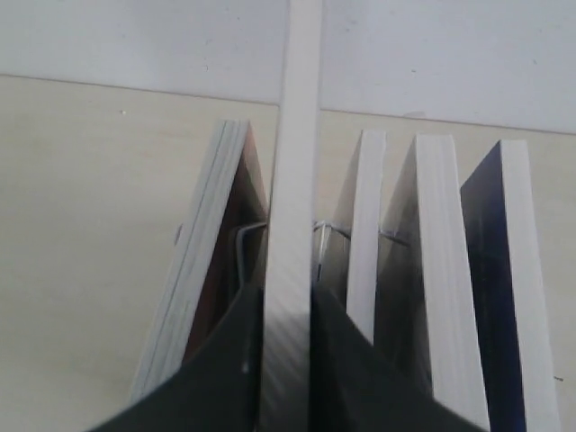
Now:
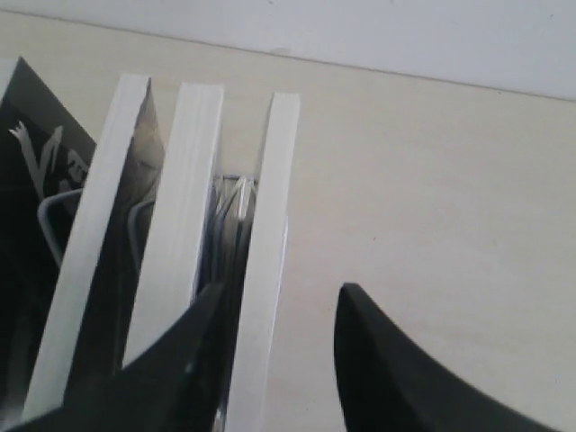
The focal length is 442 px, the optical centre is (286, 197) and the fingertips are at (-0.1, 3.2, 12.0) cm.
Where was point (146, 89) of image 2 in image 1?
[385, 142]
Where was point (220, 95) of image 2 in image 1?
[450, 141]
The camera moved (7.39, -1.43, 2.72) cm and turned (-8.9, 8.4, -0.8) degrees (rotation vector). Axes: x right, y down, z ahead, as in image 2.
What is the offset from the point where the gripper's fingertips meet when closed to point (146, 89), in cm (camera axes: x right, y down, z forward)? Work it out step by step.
In image 1: (385, 142)
Lens distortion: small
Corrected for the turn = (385, 142) rotated by (8.9, -8.4, 0.8) degrees = (322, 73)
Disparity in x = 322 - 146 = 176 px
Pixels from centre = 322 - 286 = 36 px
Depth = (focal length × move right - pixels from centre × move ahead) / disparity = (442 × 7.39 - 36 × 2.72) / 176 = (3266.38 - 97.92) / 176 = 3168.46 / 176 = 18.0 cm
Right of the camera = (x - centre x) × depth / focal length = (146 - 286) × 18.0 / 442 = -5.7 cm
Down from the camera = (y - centre y) × depth / focal length = (89 - 197) × 18.0 / 442 = -4.4 cm
From the fingertips = (right, down, depth) - fingertips = (-5.7, -4.4, 18.0) - (-0.1, 3.2, 12.0) = (-5.6, -7.6, 6.0) cm
Is that point where the fingertips would close? no
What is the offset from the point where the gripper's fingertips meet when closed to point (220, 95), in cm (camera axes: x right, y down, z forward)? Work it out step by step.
In image 1: (450, 141)
Lens distortion: small
Corrected for the turn = (450, 141) rotated by (8.9, -8.4, 0.8) degrees = (385, 75)
Disparity in x = 385 - 220 = 165 px
Pixels from centre = 385 - 286 = 99 px
Depth = (focal length × move right - pixels from centre × move ahead) / disparity = (442 × 7.39 - 99 × 2.72) / 165 = (3266.38 - 269.28) / 165 = 2997.1 / 165 = 18.2 cm
Right of the camera = (x - centre x) × depth / focal length = (220 - 286) × 18.2 / 442 = -2.7 cm
Down from the camera = (y - centre y) × depth / focal length = (95 - 197) × 18.2 / 442 = -4.2 cm
From the fingertips = (right, down, depth) - fingertips = (-2.7, -4.2, 18.2) - (-0.1, 3.2, 12.0) = (-2.6, -7.4, 6.2) cm
Is that point where the fingertips would close? no
